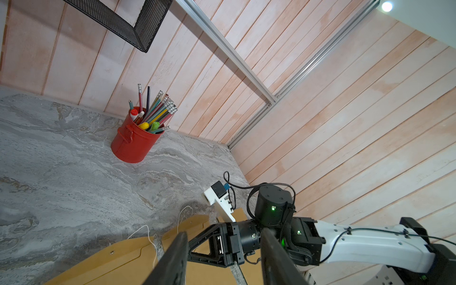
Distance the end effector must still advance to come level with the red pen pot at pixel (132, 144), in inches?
Close to 11.7 in.
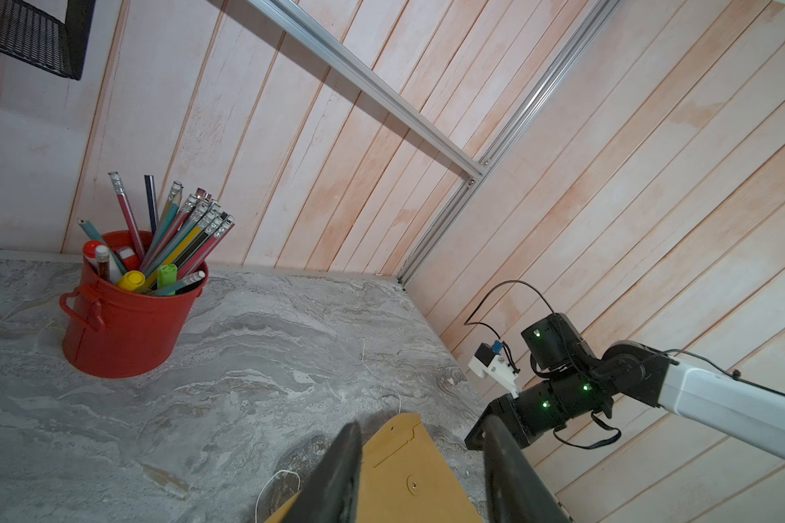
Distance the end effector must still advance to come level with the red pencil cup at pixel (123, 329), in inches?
Close to 6.5 in.
